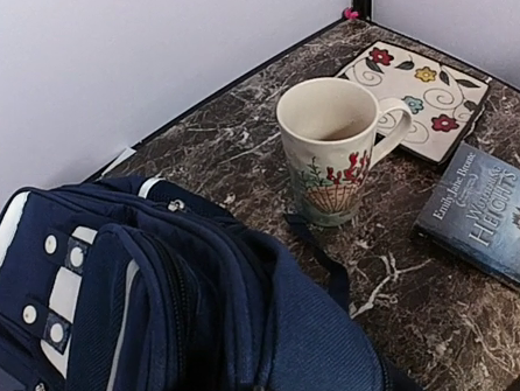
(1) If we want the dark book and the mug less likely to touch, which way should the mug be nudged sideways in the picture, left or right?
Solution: Left
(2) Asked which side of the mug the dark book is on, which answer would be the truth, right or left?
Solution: Right
